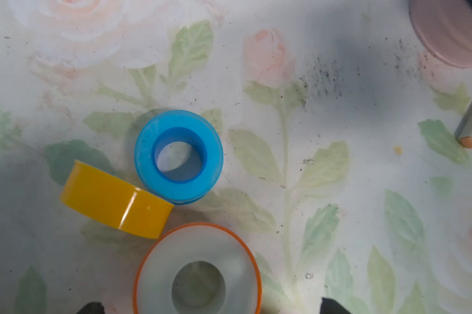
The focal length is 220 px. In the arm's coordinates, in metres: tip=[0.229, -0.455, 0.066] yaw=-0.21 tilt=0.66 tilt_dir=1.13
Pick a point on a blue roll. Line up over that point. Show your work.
Blue roll: pixel (178, 125)
Going straight down, the gripper lands at: (196, 272)
Error right in the image ≈ -0.013 m
Error up in the image ≈ 0.087 m
Image right, in the arm's axes = (cos(yaw), sin(yaw)) = (cos(-0.21), sin(-0.21)) = (0.978, -0.208)
Image up, in the arm's axes = (-sin(yaw), cos(yaw)) = (0.208, 0.978)
Move = error right * image right + error up * image up = -0.013 * (0.978, -0.208) + 0.087 * (0.208, 0.978) = (0.005, 0.088) m
New position = tip + move = (0.229, -0.455) + (0.005, 0.088) = (0.234, -0.367) m
Length of the move = sqrt(0.005^2 + 0.088^2) = 0.088 m
Lined up to begin with (within 0.02 m)? 0.088 >= 0.02, so no
